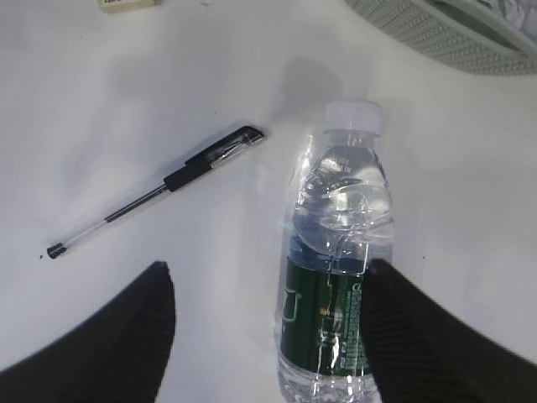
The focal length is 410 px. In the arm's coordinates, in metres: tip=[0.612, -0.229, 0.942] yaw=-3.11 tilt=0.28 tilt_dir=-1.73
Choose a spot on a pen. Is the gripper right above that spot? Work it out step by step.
Pen: pixel (224, 150)
Where the gripper would land: (250, 189)
Gap right in the picture ≈ -0.016 m
Gap up in the picture ≈ 0.026 m
Picture right, in the arm's axes = (cos(yaw), sin(yaw)) = (cos(-3.11), sin(-3.11)) = (-1.000, -0.032)
Picture up, in the arm's axes = (-sin(yaw), cos(yaw)) = (0.032, -1.000)
Move = gap right × picture right + gap up × picture up = -0.016 × (-1.000, -0.032) + 0.026 × (0.032, -1.000) = (0.017, -0.025) m
Goal = tip + move = (0.612, -0.229) + (0.017, -0.025) = (0.629, -0.254) m
Length of the move = √(0.017² + (-0.025)²) = 0.030 m
Lined up (within 0.02 m)? 0.030 ≥ 0.02, so no
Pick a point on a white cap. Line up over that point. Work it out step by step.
White cap: pixel (361, 115)
Where the gripper would land: (250, 189)
Gap right in the picture ≈ 0.061 m
Gap up in the picture ≈ 0.047 m
Picture right, in the arm's axes = (cos(yaw), sin(yaw)) = (cos(-3.11), sin(-3.11)) = (-1.000, -0.032)
Picture up, in the arm's axes = (-sin(yaw), cos(yaw)) = (0.032, -1.000)
Move = gap right × picture right + gap up × picture up = 0.061 × (-1.000, -0.032) + 0.047 × (0.032, -1.000) = (-0.059, -0.049) m
Goal = tip + move = (0.612, -0.229) + (-0.059, -0.049) = (0.553, -0.278) m
Length of the move = √((-0.059)² + (-0.049)²) = 0.077 m
Already lined up (within 0.02 m)? 0.077 ≥ 0.02, so no
